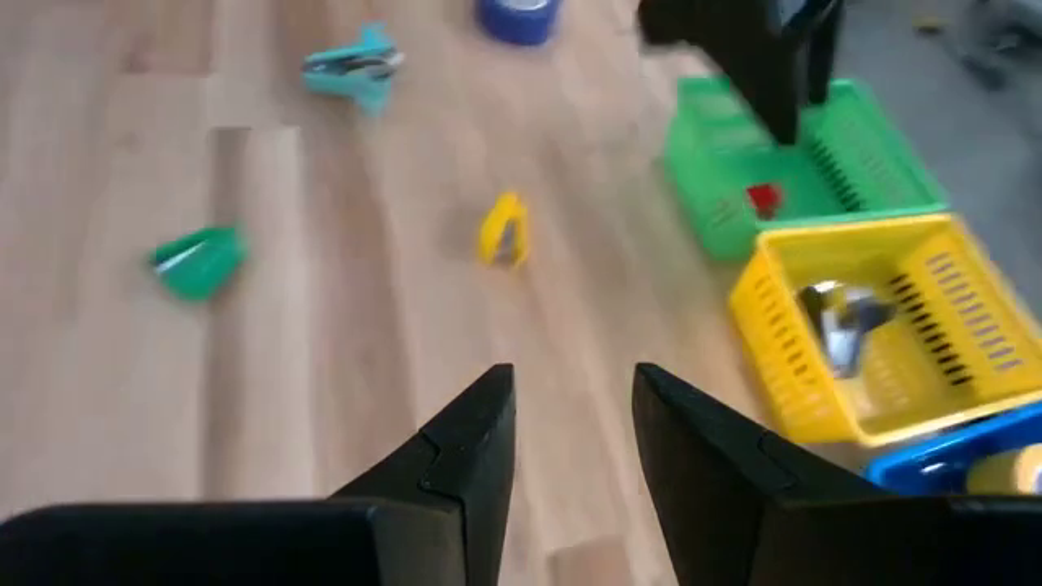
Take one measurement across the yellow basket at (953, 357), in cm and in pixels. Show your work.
Physical size ≈ 15.4 cm
Edge pixels: (753, 360), (1004, 286)
Apparent size = √((1004 − 753)² + (360 − 286)²) = 262 px
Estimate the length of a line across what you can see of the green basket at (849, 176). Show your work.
Physical size ≈ 15.1 cm
Edge pixels: (673, 179), (889, 125)
Apparent size = √((889 − 673)² + (179 − 125)²) = 223 px
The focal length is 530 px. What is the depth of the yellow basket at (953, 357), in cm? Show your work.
Distance = focal length × physical size / apparent size = 530 × 15.4 / 262 = 31.2 cm
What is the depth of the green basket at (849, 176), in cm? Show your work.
Distance = focal length × physical size / apparent size = 530 × 15.1 / 223 = 35.9 cm
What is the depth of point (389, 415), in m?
0.238
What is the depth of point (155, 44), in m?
0.305
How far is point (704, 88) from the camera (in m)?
0.326
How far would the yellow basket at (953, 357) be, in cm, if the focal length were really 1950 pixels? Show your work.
Distance = focal length × physical size / apparent size = 1950 × 15.4 / 262 = 114.6 cm
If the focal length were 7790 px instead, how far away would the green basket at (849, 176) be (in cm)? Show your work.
Distance = focal length × physical size / apparent size = 7790 × 15.1 / 223 = 527.5 cm
